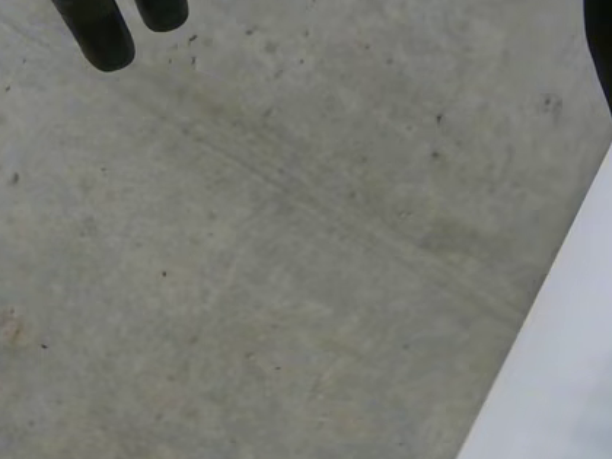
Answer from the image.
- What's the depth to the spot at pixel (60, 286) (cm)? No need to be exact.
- about 54cm
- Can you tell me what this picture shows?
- It shows a speckled grey surface that looks like concrete, with dark gripper fingertips at the top left, a dark shape at the top right edge and a white surface at the lower right.
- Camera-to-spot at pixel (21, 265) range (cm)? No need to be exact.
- about 54cm
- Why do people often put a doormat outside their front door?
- It lets people wipe dirt and moisture off their shoes before going inside.
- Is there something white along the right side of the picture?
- Yes, a plain white surface fills the lower right corner.
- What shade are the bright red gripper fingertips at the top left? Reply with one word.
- Black
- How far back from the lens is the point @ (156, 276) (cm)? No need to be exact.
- about 55cm
